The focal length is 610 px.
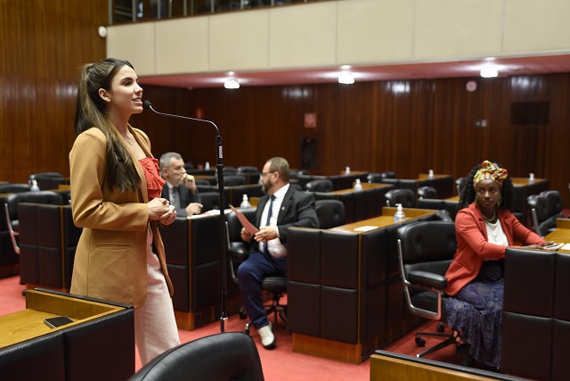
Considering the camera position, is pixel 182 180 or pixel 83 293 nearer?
pixel 83 293

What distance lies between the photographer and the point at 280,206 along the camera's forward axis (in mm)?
4672

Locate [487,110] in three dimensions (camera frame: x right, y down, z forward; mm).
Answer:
(4227, -1672, 12695)

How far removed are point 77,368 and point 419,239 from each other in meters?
2.75

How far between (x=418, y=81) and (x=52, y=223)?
967cm

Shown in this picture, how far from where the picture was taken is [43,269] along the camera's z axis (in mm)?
5746

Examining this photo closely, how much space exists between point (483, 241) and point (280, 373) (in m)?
1.55

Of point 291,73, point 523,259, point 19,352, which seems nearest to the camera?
point 19,352

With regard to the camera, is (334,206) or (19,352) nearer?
(19,352)

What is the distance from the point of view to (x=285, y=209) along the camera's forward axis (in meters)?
4.64

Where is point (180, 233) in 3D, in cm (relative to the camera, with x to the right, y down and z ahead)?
(-82, 34, 479)

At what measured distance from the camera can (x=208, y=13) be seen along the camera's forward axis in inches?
492

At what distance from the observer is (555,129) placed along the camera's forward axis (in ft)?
39.5

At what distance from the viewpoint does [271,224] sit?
4695 millimetres

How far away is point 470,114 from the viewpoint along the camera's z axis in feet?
42.3

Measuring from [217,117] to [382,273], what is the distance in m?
12.7

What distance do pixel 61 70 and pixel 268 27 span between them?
192 inches

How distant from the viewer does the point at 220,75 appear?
43.1ft

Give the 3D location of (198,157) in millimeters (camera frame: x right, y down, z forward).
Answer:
(-2417, -917, 16938)

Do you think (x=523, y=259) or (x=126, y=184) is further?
(x=523, y=259)

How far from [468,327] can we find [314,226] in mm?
1328

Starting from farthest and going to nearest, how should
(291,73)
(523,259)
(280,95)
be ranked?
(280,95) → (291,73) → (523,259)

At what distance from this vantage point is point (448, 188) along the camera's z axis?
10.4m
